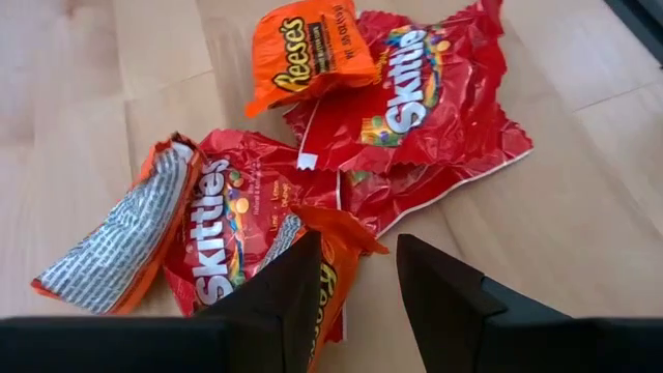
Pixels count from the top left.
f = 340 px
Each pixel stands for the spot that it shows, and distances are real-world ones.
(1) What's the distance between the spot at (351,308) and the spot at (194,290)?
Solution: 2.2 inches
(2) Guess how far the spot at (194,290) is from the lens.
Solution: 4.7 inches
(3) dist the spot at (213,175) to the spot at (125,142)?
Solution: 1.8 inches
(4) From where this photo was taken, how far away is the spot at (125,142)?
Solution: 5.6 inches
(5) Tell me the distance from the viewpoint to the spot at (213,175).
Solution: 5.1 inches
(6) Looking at this photo, what's the depth of the spot at (277,205)?
Solution: 4.9 inches
(7) Estimate depth: the spot at (351,308).
Solution: 4.4 inches
(8) Can you tell if the spot at (132,81) is more than 3 inches away from the camera? Write 1 for yes and 0 for no.
Solution: 1
